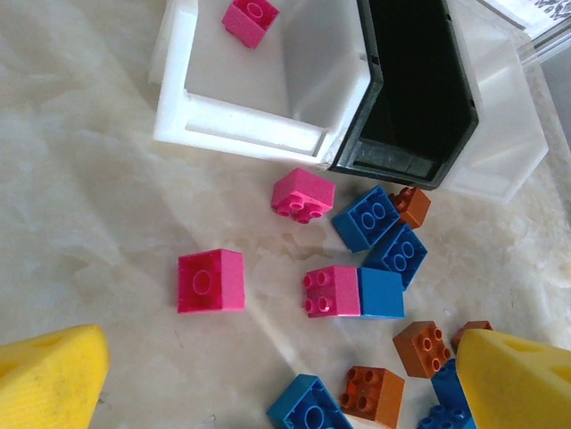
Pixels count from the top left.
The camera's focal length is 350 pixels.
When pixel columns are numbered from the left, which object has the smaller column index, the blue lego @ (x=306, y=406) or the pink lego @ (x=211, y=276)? The pink lego
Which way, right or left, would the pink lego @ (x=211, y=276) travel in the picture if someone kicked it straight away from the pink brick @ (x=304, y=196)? Left
